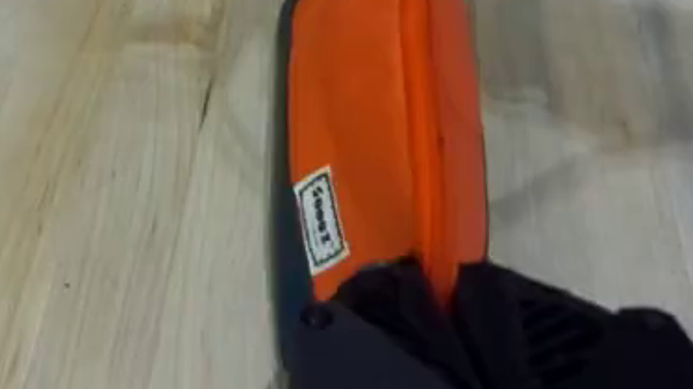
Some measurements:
Input: The point at (512, 184) is less than 0.73 m from camera, true? Write 1 for yes and 0 for no.
Output: 1
Input: Where along the depth axis is the point at (175, 208), counting from the camera in metres?
Output: 0.287
Input: hey which is further back, the point at (656, 49) or the point at (62, 63)
Output: point at (656, 49)
Input: The point at (108, 301) — depth in metres?
Output: 0.260
